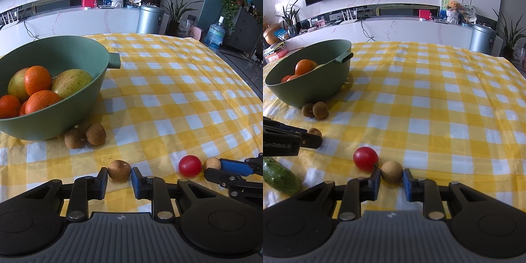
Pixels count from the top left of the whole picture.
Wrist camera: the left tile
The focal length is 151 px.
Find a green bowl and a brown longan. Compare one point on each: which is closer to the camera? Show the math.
Green bowl: pixel (43, 121), depth ≈ 13.0 cm
Brown longan: pixel (119, 170), depth ≈ 15.3 cm
Compare the depths: 13.0 < 15.3
Answer: green bowl
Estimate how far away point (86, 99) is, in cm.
15.3
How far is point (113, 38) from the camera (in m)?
0.39
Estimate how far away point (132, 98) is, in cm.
24.7
